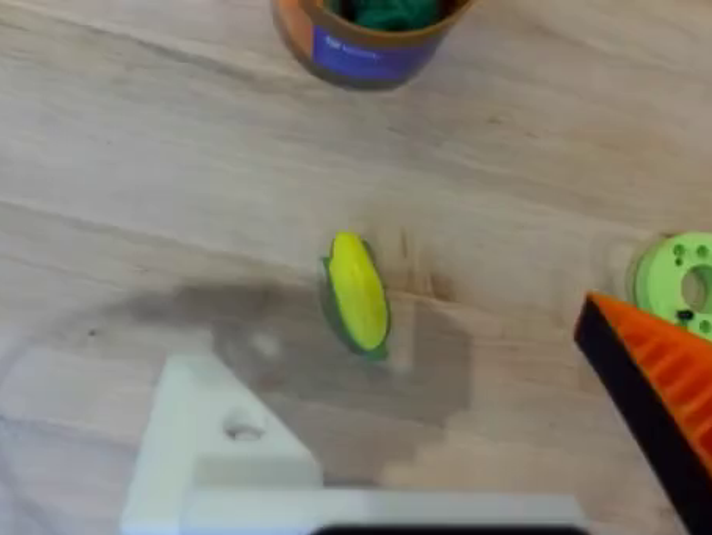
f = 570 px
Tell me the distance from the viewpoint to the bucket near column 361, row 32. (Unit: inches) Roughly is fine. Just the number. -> 13
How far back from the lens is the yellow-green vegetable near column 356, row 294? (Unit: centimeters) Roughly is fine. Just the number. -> 39
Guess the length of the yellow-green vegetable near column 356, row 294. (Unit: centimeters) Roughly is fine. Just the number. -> 9
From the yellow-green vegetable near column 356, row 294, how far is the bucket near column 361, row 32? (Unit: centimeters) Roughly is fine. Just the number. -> 16
